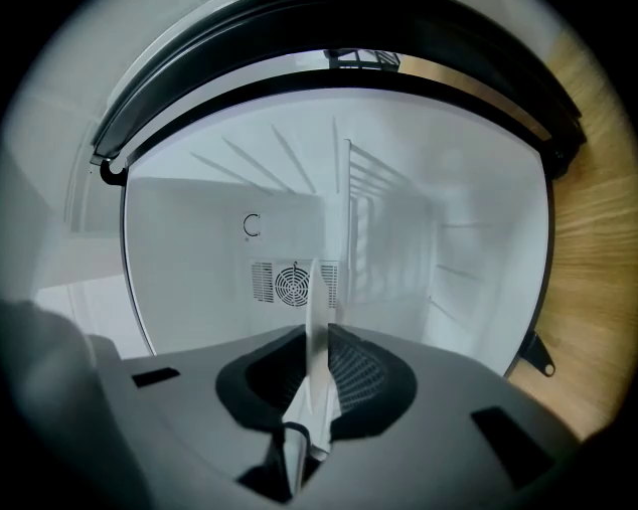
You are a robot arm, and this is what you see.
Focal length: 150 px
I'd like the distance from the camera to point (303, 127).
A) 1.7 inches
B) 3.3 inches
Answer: B
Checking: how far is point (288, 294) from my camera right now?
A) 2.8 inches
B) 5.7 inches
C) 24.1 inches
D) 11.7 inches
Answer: D
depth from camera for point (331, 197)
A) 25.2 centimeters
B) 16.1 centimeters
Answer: A
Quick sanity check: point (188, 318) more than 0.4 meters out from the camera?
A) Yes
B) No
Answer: B
